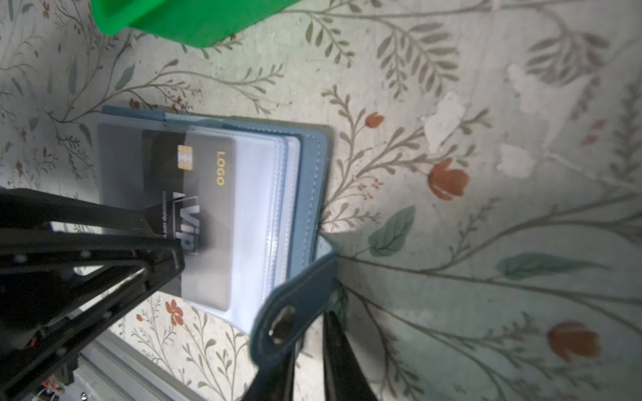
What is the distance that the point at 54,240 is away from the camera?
0.078 meters

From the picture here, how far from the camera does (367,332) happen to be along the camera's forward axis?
0.096m

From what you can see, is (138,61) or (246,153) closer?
(246,153)

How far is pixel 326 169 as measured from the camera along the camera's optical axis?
0.095 metres

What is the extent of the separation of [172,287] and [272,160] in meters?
0.100

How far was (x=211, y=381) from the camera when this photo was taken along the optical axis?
0.482 feet

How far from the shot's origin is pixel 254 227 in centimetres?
10.3

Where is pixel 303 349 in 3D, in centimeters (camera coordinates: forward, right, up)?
(11.2, -0.3, -7.1)

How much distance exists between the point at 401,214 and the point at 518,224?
0.034 meters

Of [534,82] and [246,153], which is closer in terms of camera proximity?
[534,82]

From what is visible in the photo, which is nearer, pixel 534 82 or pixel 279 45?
pixel 534 82

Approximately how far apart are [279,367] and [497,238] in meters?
0.078

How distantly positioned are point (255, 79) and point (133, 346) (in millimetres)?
226

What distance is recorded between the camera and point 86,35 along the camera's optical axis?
16.9 centimetres

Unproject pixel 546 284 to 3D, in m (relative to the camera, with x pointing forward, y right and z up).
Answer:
(0.069, 0.072, -0.025)

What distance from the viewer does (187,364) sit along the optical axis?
15.7 centimetres

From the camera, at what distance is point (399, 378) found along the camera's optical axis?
0.092 metres

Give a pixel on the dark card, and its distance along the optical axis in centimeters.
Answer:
(207, 208), 11.2 centimeters
